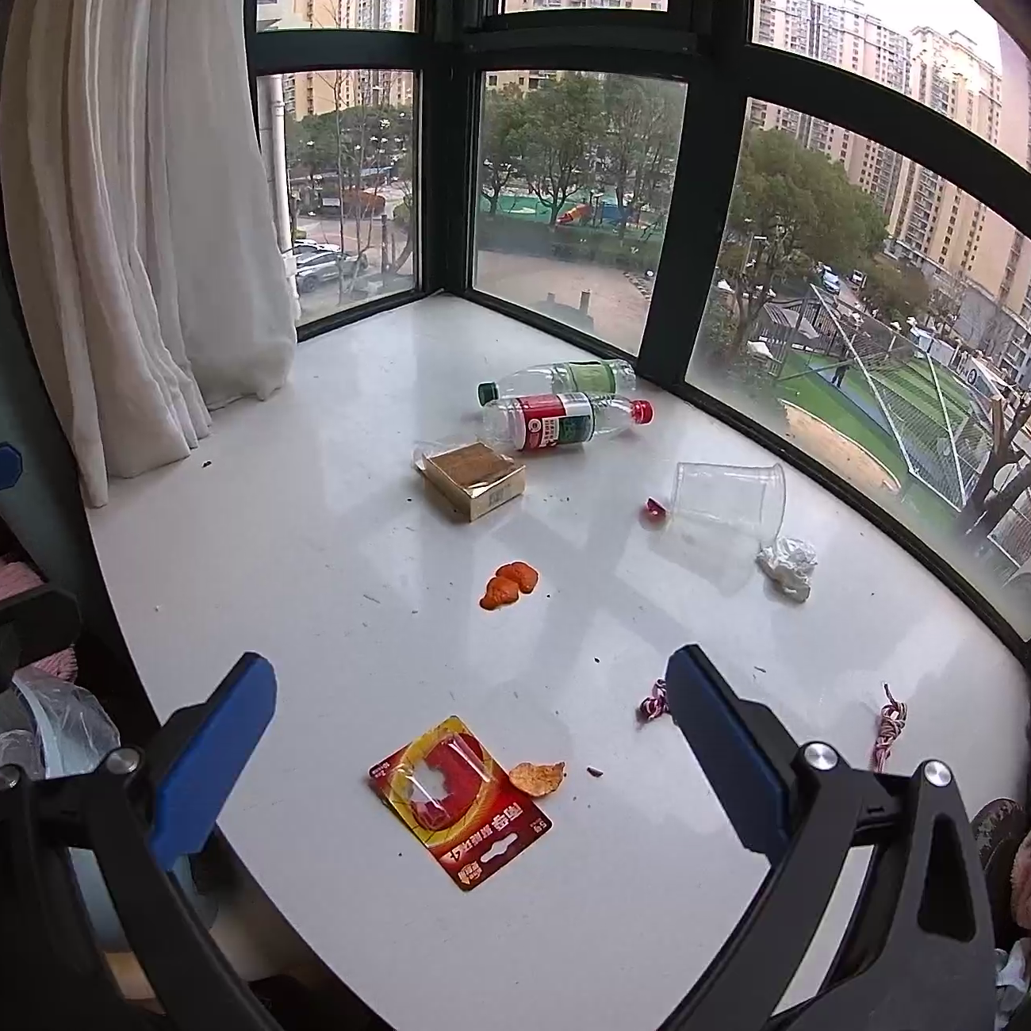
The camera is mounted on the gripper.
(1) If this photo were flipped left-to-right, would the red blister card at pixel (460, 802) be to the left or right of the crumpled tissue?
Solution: right
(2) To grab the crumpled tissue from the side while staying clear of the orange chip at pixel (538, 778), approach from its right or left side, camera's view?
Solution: right
